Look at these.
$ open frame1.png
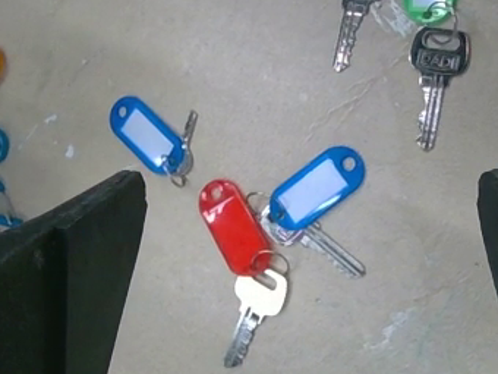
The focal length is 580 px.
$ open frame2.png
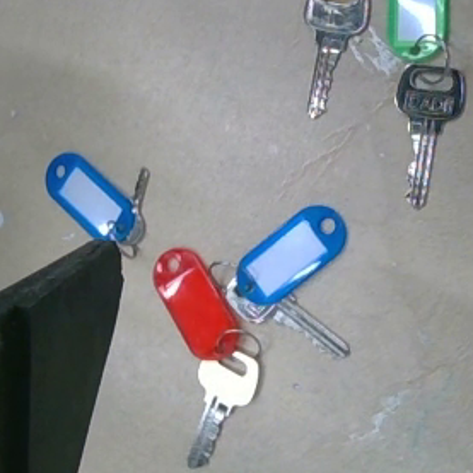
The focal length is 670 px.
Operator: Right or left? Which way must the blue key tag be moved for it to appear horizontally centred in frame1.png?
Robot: left
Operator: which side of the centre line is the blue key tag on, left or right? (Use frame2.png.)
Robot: right
